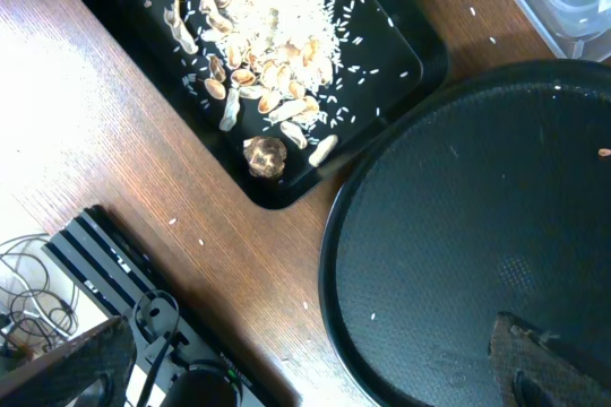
the shallow black tray seen at column 282, row 196 from gripper fingertips (centimeters) ... 24
side shift to align with the food scraps seen at column 264, row 46 (centimeters) ... left: 4
the food scraps seen at column 264, row 46 forward offset from fingertips along the gripper's pointing direction (centimeters) ... 26
